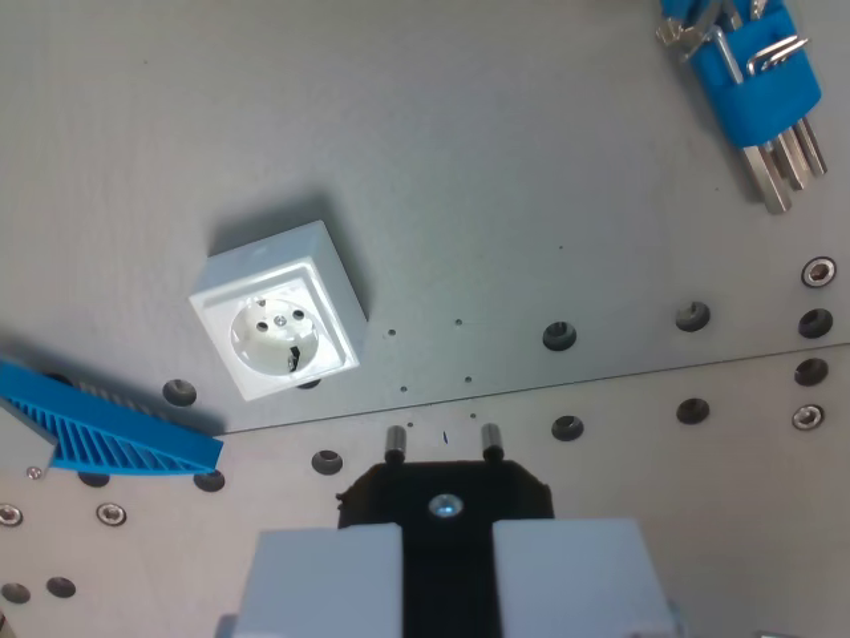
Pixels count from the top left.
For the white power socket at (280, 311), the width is 0.073 m.
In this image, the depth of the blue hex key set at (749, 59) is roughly 0.343 m.
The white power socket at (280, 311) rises 0.052 m from the tabletop.
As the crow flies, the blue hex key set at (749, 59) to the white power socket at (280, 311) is 0.240 m.
